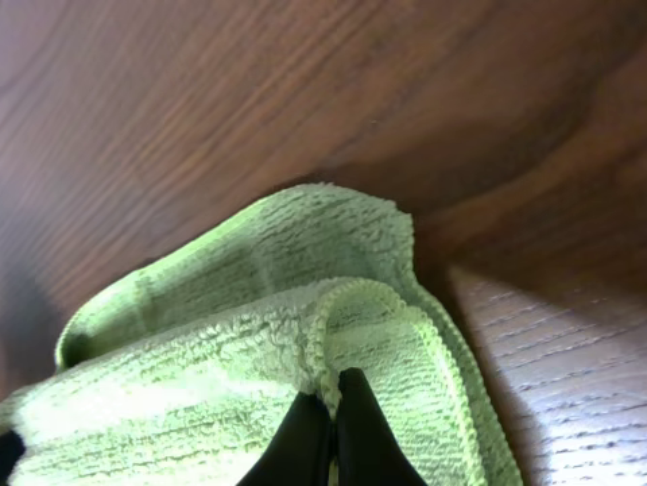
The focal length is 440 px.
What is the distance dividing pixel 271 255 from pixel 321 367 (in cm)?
8.0

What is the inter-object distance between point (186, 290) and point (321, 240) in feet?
0.257

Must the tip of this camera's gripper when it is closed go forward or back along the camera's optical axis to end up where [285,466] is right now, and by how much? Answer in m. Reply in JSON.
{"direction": "back", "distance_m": 0.038}

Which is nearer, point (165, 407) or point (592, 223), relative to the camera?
point (592, 223)

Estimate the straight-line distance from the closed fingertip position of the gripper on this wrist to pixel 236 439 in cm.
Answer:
7.9

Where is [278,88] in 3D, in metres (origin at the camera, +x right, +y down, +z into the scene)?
(-0.016, -0.056, 0.159)

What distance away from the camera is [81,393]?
0.197m

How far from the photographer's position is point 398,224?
134 millimetres

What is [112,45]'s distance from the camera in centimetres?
21.9

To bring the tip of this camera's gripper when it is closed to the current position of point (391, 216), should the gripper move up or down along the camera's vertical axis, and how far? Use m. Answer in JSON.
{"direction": "up", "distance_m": 0.043}

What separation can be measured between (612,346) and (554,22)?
0.266 feet

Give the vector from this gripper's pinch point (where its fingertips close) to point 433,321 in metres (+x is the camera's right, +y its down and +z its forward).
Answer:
(0.030, -0.011, 0.033)

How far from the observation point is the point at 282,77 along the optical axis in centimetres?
15.8

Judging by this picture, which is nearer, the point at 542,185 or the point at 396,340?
the point at 542,185

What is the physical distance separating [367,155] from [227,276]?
0.078 meters

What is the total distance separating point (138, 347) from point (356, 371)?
0.112 metres

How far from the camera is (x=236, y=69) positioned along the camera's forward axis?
170 mm

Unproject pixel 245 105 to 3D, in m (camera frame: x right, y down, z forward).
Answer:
(-0.030, -0.053, 0.169)

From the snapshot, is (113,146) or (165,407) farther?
(113,146)

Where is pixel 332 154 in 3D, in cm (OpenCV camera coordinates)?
(0.3, -3.0, 14.8)

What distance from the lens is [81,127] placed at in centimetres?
24.3

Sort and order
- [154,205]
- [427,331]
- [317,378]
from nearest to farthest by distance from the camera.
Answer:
[317,378], [427,331], [154,205]

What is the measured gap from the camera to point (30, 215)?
11.50 inches

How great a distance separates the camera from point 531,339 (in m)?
0.116

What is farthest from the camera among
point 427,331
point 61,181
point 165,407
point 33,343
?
point 33,343

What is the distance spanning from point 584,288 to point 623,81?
50 millimetres

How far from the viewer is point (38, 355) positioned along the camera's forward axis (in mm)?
306
